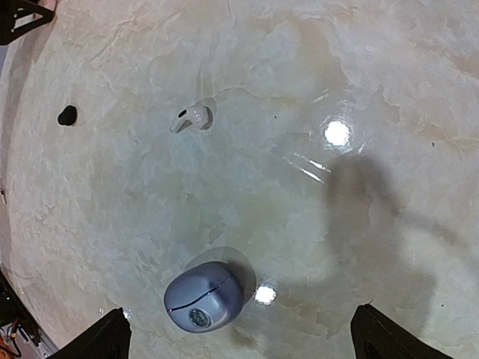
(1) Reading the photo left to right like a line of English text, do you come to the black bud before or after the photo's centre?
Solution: before
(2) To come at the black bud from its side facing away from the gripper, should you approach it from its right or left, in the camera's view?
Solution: left
